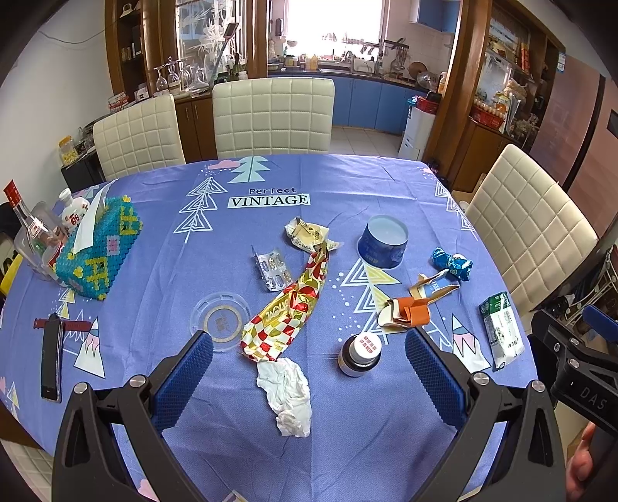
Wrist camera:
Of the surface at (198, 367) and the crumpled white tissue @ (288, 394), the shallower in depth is the surface at (198, 367).
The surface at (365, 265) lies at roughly 0.377 meters from the camera.
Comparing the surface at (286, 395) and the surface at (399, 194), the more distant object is the surface at (399, 194).
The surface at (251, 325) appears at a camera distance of 0.274 meters.
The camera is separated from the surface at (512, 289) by 0.469 meters.
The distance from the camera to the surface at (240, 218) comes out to 0.437 meters.
